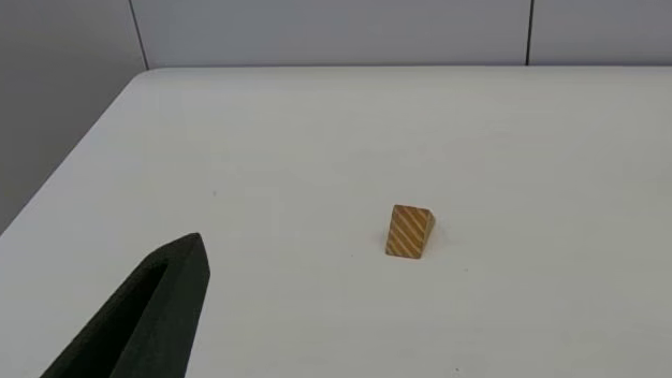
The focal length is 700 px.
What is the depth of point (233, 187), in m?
0.54
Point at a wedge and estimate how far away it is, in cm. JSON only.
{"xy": [408, 231], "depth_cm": 46.6}
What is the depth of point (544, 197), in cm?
52.3
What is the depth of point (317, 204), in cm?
51.6
